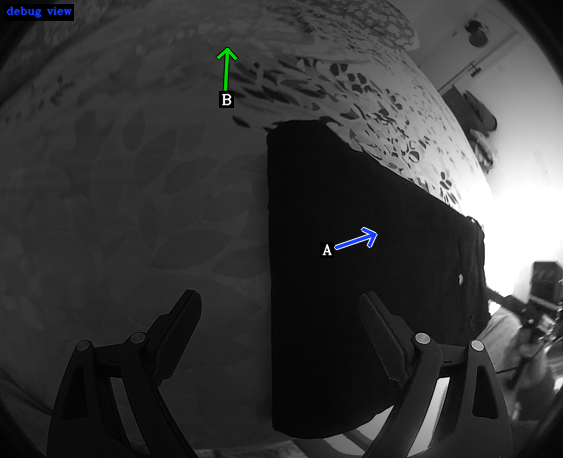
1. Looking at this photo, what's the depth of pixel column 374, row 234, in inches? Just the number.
6.4
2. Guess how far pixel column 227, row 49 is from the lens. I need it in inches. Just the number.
10.2
